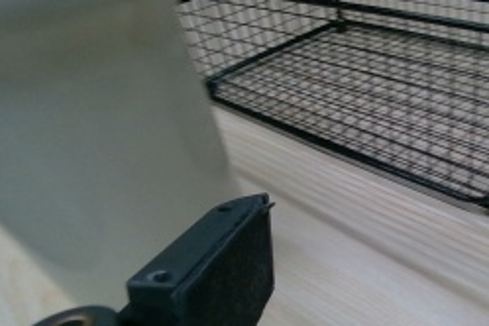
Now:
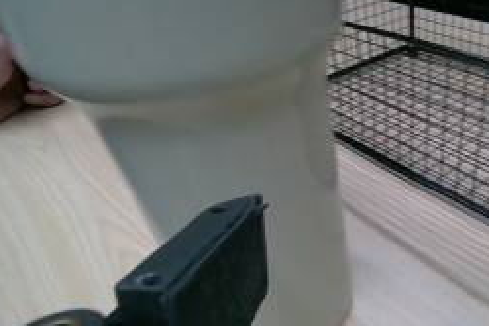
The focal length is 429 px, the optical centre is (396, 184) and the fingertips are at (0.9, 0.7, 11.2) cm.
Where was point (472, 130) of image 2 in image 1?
[390, 94]
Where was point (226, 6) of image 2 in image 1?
out of view
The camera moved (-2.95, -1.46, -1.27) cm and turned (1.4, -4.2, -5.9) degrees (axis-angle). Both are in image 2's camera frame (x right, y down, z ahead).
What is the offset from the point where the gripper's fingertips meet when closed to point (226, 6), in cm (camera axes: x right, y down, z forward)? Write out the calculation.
Match in image 1: out of view, so can't triangulate
Depth by eye ≈ 10.6 cm
Right of the camera = (x - centre x) · depth / focal length = (226 - 396) · 10.6 / 429 = -4.2 cm
Down from the camera = (y - centre y) · depth / focal length = (6 - 184) · 10.6 / 429 = -4.4 cm
From the fingertips = (right, down, depth) - fingertips = (-4.2, -4.4, 10.6) - (0.9, 0.7, 11.2) = (-5.1, -5.1, -0.6) cm
If I closed now, would that point be between the fingertips? no
